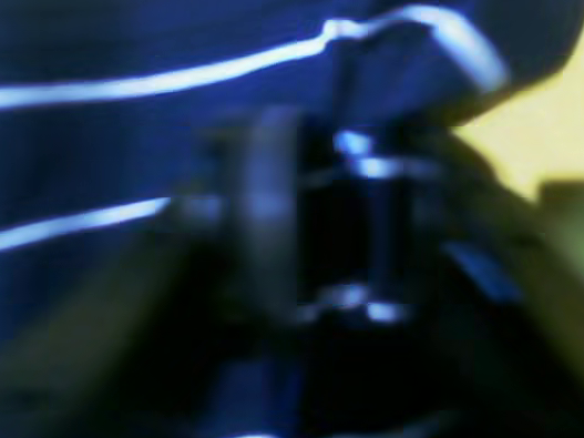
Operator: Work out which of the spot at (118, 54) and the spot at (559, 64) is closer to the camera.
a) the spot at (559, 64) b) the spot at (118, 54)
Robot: a
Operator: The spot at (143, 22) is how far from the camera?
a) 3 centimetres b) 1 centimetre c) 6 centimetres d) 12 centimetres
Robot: d
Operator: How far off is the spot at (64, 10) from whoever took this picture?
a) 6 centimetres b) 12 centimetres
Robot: b
